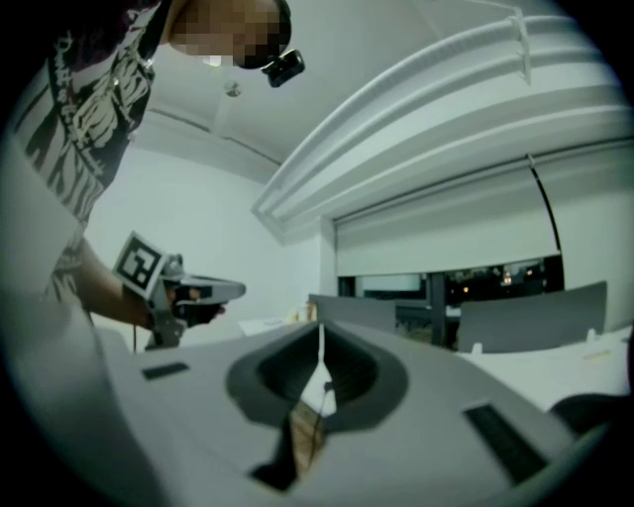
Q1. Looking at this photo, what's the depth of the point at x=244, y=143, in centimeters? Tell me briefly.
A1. It's 194 centimeters away.

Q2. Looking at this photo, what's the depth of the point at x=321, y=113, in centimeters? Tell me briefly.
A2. It's 161 centimeters away.

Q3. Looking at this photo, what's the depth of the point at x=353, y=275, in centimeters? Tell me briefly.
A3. It's 135 centimeters away.

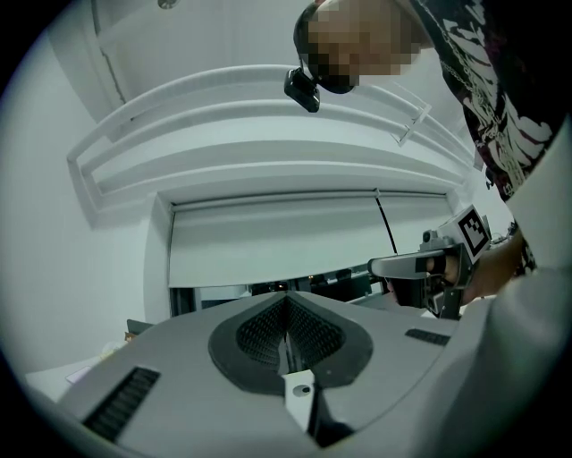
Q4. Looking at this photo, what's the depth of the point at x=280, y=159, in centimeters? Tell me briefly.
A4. It's 90 centimeters away.

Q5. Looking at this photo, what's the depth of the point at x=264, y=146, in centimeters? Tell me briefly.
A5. It's 79 centimeters away.

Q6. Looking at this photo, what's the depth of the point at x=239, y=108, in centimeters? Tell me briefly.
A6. It's 55 centimeters away.

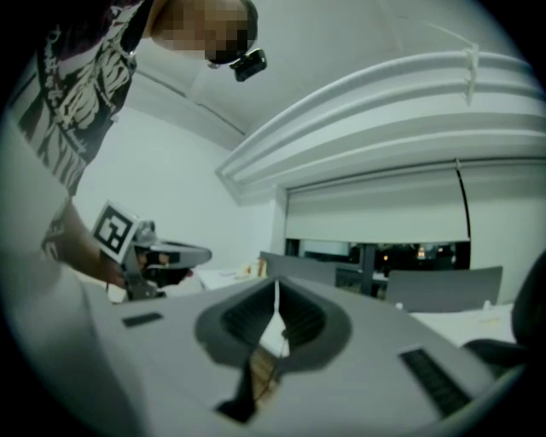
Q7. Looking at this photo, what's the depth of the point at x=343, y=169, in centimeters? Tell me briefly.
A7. It's 102 centimeters away.

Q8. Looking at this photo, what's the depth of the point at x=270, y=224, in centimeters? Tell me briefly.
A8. It's 144 centimeters away.

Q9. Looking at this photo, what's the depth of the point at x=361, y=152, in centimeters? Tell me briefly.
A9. It's 87 centimeters away.

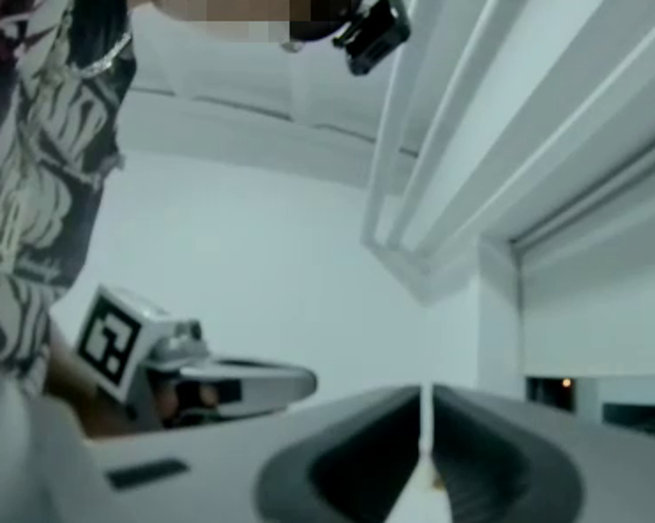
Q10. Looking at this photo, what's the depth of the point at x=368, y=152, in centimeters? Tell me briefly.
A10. It's 226 centimeters away.

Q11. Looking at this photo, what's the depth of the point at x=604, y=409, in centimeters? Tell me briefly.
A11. It's 63 centimeters away.

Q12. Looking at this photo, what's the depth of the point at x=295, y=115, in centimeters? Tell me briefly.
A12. It's 246 centimeters away.

